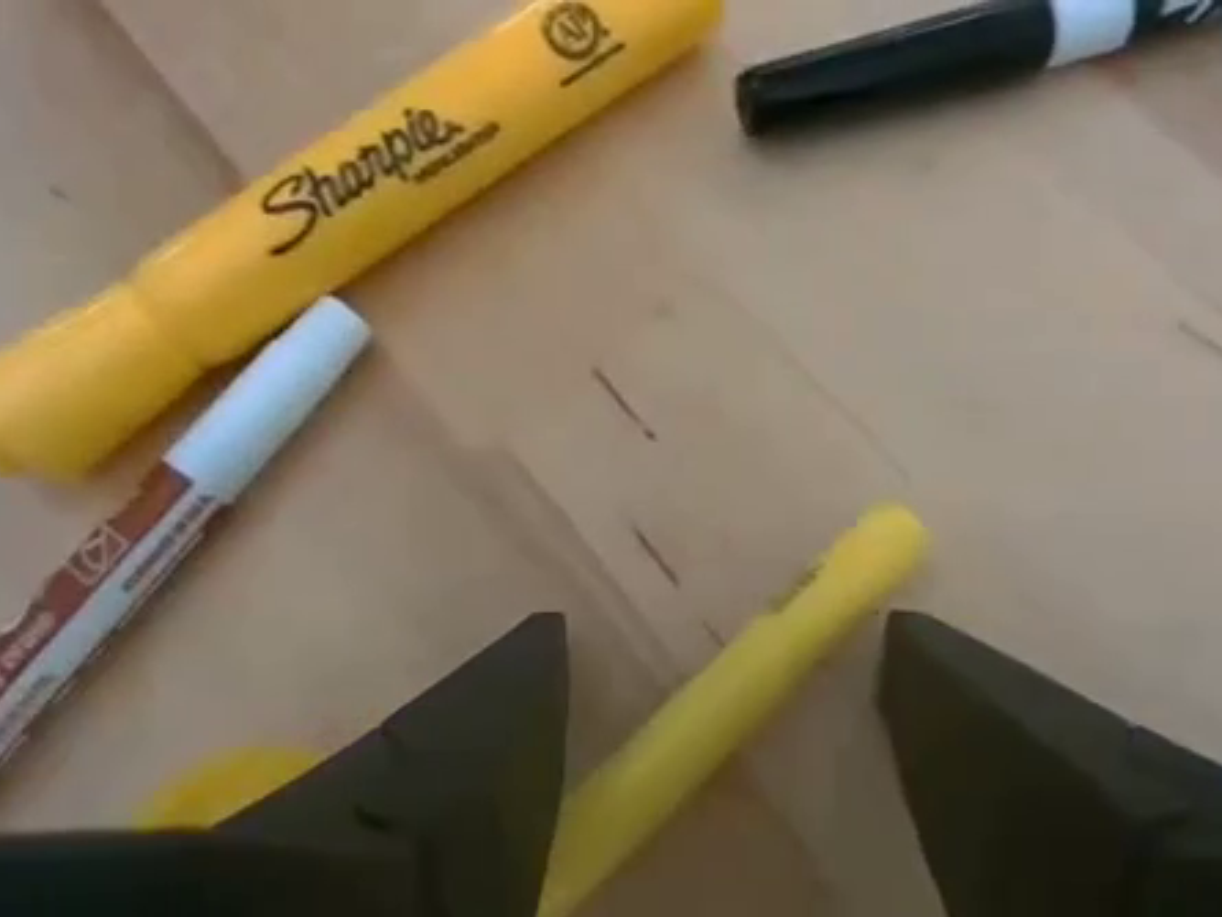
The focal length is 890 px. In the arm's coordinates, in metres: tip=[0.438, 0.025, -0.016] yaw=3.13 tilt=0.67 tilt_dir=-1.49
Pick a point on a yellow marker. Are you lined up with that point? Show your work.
Yellow marker: pixel (75, 385)
Spot straight below the gripper: (737, 650)
Offset right in the image ≈ -0.082 m
Offset up in the image ≈ 0.031 m
Image right, in the arm's axes = (cos(yaw), sin(yaw)) = (cos(3.13), sin(3.13)) = (-1.000, 0.012)
Image up, in the arm's axes = (-sin(yaw), cos(yaw)) = (-0.012, -1.000)
Move = offset right * image right + offset up * image up = -0.082 * (-1.000, 0.012) + 0.031 * (-0.012, -1.000) = (0.082, -0.032) m
Target = tip + move = (0.438, 0.025) + (0.082, -0.032) = (0.520, -0.007) m
Length of the move = sqrt(0.082^2 + (-0.032)^2) = 0.088 m
Lined up (within 0.02 m)? 0.088 >= 0.02, so no
